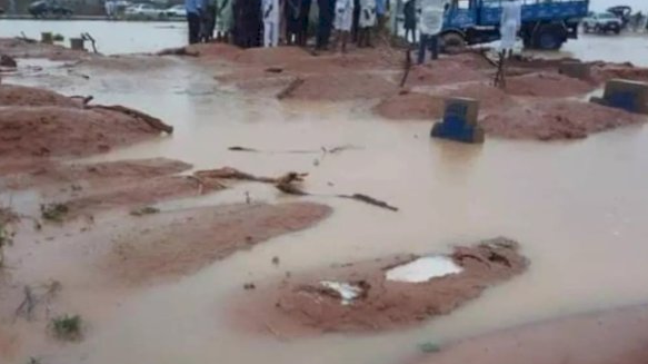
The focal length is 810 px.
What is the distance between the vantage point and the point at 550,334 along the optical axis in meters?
3.56

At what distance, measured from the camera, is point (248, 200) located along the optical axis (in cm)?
533

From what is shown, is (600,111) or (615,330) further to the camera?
(600,111)

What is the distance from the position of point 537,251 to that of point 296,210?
1484mm

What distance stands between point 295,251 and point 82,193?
5.64 ft

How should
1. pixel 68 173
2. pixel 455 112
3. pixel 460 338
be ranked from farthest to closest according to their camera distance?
pixel 455 112
pixel 68 173
pixel 460 338

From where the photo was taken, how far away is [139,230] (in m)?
4.56

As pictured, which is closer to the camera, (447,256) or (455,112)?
(447,256)

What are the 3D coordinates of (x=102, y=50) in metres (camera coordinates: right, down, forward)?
(-5.57, -3.30, 20.04)

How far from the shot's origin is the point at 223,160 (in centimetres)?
663

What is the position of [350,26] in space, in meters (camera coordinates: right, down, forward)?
(0.52, -3.03, 15.63)

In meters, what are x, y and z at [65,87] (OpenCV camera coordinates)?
(-3.66, -1.34, 11.24)

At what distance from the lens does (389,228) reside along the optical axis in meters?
4.95

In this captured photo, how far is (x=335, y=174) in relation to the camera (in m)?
6.31

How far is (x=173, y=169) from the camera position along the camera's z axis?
243 inches

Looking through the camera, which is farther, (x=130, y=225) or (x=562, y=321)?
(x=130, y=225)

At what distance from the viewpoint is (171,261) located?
4159mm

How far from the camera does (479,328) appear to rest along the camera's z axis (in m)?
3.61

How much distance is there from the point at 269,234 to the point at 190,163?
2009 mm

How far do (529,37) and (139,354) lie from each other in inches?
810

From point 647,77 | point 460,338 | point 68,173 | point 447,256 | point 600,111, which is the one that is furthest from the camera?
point 647,77

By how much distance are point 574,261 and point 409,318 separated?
1.38 m

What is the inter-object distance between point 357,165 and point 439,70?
6.81 meters
